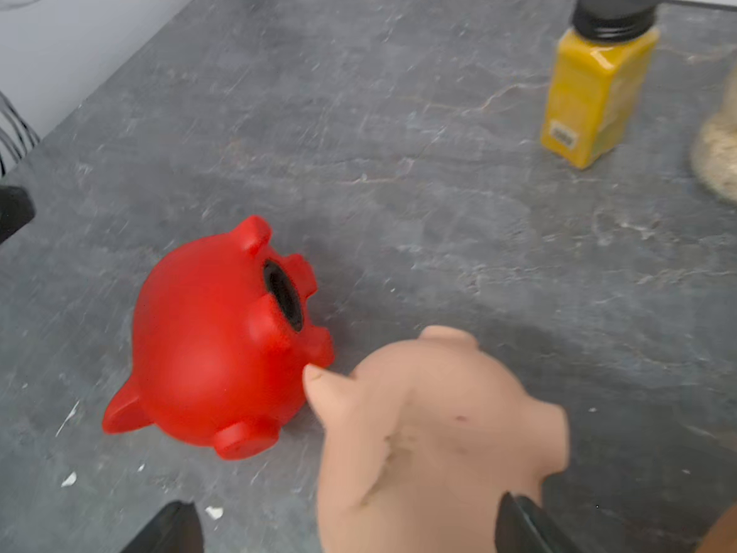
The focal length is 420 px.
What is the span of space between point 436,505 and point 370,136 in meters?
0.303

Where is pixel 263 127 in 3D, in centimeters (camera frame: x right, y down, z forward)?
(-10.6, -14.0, 41.9)

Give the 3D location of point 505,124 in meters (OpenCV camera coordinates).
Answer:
(0.112, -0.117, 0.355)

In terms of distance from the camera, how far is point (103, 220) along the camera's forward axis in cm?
40.4

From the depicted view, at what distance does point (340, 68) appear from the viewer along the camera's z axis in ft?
1.440

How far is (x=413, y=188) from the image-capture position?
1.127 feet

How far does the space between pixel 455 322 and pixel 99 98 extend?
0.513 meters

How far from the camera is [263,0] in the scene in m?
0.539

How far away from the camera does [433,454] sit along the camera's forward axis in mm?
154

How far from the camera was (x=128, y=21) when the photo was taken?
0.580 m

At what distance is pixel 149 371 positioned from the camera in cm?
20.5

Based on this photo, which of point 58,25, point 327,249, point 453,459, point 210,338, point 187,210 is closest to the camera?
point 453,459

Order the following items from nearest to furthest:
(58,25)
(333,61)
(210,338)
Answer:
1. (210,338)
2. (333,61)
3. (58,25)

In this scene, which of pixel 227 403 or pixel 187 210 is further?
pixel 187 210

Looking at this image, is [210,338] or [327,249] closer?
[210,338]

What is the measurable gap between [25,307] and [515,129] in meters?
0.455

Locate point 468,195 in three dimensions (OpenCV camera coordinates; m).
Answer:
(0.076, -0.058, 0.330)

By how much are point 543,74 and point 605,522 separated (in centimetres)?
32.0

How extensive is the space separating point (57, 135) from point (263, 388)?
0.484 metres

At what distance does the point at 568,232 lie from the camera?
0.975 feet

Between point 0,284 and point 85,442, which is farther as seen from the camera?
point 0,284

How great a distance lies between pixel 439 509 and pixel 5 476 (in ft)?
1.079

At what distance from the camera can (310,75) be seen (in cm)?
44.4
